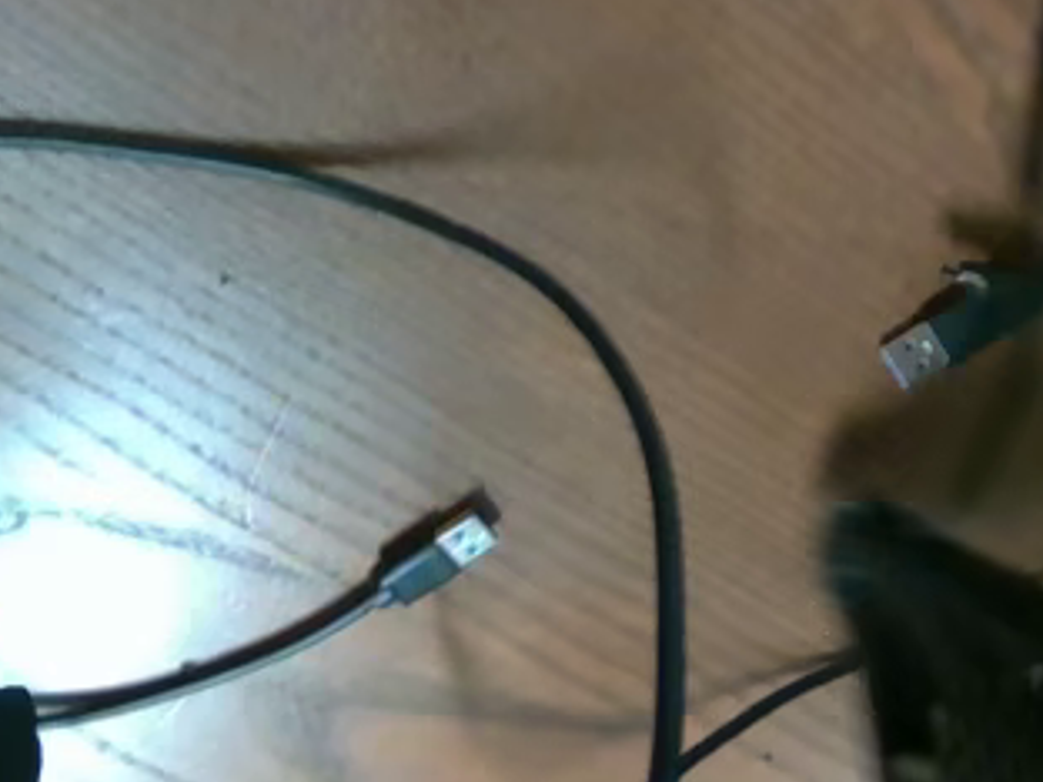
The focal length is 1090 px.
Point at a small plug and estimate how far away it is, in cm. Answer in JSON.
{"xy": [452, 539], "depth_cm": 27.4}
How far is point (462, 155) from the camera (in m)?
0.24
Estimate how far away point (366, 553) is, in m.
0.28
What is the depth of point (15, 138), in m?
0.23
